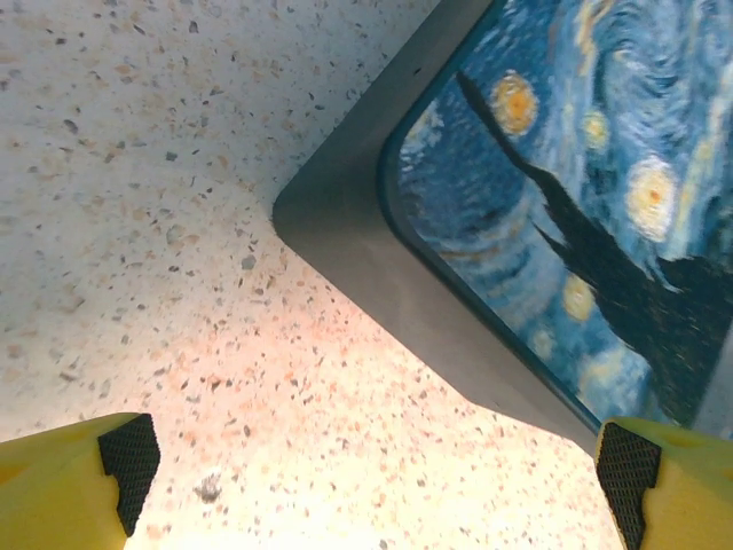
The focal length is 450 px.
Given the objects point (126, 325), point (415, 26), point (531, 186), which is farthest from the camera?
point (415, 26)

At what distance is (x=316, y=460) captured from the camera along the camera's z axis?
15.5 cm

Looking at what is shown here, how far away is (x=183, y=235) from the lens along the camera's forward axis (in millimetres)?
134

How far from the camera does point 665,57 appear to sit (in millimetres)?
121

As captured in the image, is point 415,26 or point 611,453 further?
point 415,26

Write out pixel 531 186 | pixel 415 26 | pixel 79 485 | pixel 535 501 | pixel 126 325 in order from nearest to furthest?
1. pixel 79 485
2. pixel 531 186
3. pixel 126 325
4. pixel 415 26
5. pixel 535 501

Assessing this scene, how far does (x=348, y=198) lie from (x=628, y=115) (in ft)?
0.26

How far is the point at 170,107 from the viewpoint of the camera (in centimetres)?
13.1

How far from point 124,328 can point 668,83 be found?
167 millimetres

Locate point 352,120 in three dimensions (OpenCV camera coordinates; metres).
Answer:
(-0.004, -0.046, 0.133)

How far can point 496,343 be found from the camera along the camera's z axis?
0.323ft

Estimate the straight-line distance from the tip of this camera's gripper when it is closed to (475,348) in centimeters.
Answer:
3.6

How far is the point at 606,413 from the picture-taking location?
0.11 meters

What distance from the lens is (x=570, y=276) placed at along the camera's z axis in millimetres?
104

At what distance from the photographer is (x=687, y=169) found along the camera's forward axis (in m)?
0.13

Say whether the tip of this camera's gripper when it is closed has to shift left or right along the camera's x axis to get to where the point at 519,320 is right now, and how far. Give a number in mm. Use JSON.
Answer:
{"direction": "right", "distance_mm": 32}

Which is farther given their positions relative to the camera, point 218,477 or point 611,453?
point 218,477

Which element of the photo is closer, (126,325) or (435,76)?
(435,76)

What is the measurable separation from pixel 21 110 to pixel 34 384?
2.82 inches

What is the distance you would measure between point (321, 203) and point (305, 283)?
5.1cm

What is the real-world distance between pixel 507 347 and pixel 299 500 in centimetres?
9.9

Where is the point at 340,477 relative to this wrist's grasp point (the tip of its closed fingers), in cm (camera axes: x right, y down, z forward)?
(-1.0, 3.8, 6.6)

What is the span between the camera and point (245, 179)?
0.14m

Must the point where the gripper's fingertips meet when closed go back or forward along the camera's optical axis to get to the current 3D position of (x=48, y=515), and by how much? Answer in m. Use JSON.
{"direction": "back", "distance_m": 0.028}

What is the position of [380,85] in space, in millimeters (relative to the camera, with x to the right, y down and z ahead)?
(5, -59, 139)

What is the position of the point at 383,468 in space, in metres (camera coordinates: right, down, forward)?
(0.006, 0.073, 0.168)
